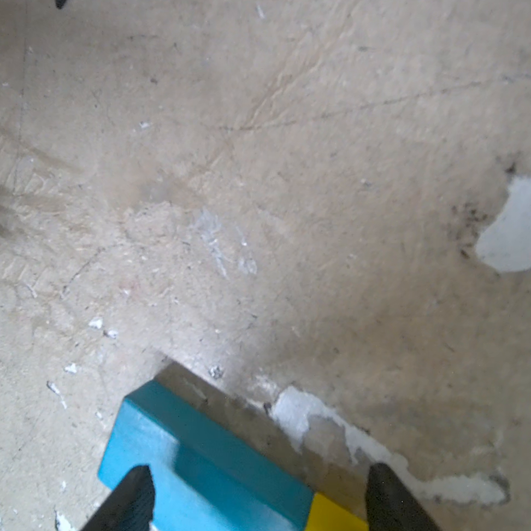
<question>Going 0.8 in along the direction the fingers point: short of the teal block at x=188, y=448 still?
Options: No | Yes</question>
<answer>No</answer>
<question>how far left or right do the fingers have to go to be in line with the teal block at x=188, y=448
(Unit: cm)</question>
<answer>1.9 cm left</answer>
